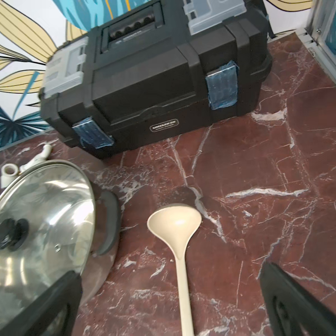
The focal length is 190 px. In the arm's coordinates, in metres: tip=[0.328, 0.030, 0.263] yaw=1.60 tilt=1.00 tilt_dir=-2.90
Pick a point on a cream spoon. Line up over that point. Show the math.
Cream spoon: pixel (180, 261)
Spot straight below the gripper: (219, 275)
Gap right in the image ≈ -0.062 m
Gap up in the image ≈ 0.018 m
Image right, in the arm's axes = (cos(yaw), sin(yaw)) = (cos(1.60), sin(1.60)) = (-0.029, 1.000)
Image up, in the arm's axes = (-sin(yaw), cos(yaw)) = (-1.000, -0.029)
Move = gap right * image right + gap up * image up = -0.062 * (-0.029, 1.000) + 0.018 * (-1.000, -0.029) = (-0.016, -0.063) m
Target = tip + move = (0.328, 0.030) + (-0.016, -0.063) = (0.312, -0.033) m
Distance to move = sqrt((-0.016)^2 + (-0.063)^2) = 0.065 m
Lined up to begin with (within 0.02 m)? 0.065 >= 0.02, so no
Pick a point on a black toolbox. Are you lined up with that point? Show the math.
Black toolbox: pixel (153, 78)
Spot straight below the gripper: (219, 275)
Gap right in the image ≈ -0.056 m
Gap up in the image ≈ 0.251 m
Image right, in the arm's axes = (cos(yaw), sin(yaw)) = (cos(1.60), sin(1.60)) = (-0.029, 1.000)
Image up, in the arm's axes = (-sin(yaw), cos(yaw)) = (-1.000, -0.029)
Move = gap right * image right + gap up * image up = -0.056 * (-0.029, 1.000) + 0.251 * (-1.000, -0.029) = (-0.249, -0.063) m
Target = tip + move = (0.328, 0.030) + (-0.249, -0.063) = (0.079, -0.033) m
Distance to move = sqrt((-0.249)^2 + (-0.063)^2) = 0.257 m
Lined up (within 0.02 m)? 0.257 >= 0.02, so no
